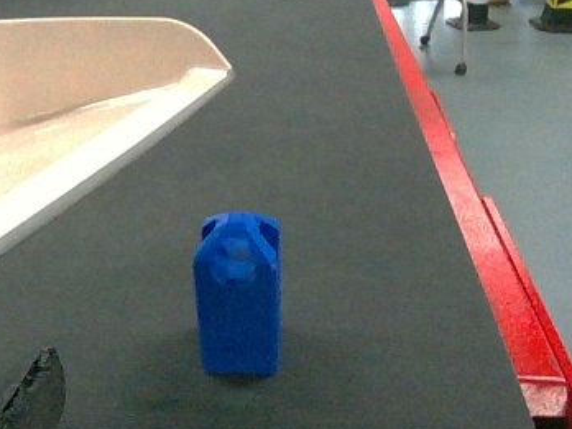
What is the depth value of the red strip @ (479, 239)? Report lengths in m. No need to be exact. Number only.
0.55
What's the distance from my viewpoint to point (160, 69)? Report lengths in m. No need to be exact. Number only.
0.35
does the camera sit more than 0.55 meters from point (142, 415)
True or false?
false
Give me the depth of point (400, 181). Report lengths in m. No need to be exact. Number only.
0.63
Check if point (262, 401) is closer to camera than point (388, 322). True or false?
true
